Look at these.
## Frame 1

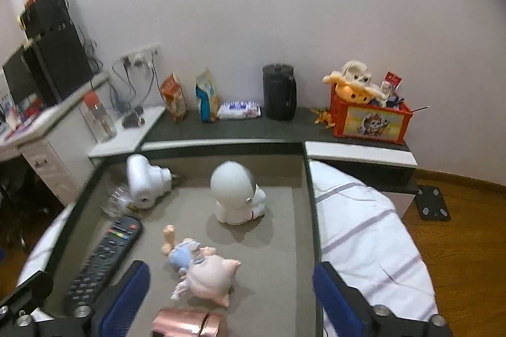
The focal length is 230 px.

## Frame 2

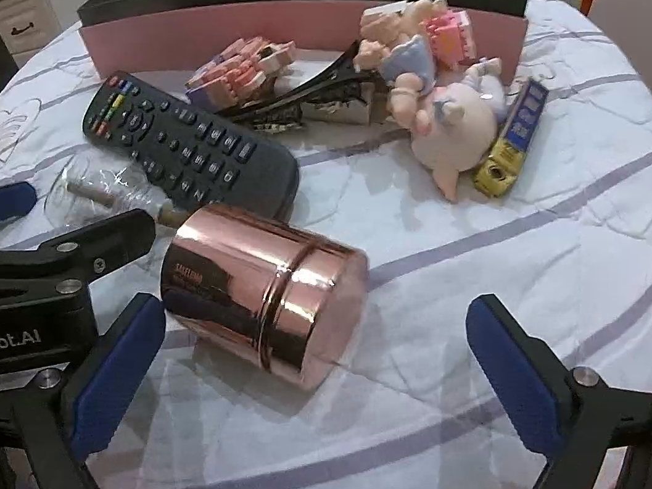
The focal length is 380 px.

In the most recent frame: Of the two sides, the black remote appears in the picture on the left.
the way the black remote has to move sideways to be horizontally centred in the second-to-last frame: right.
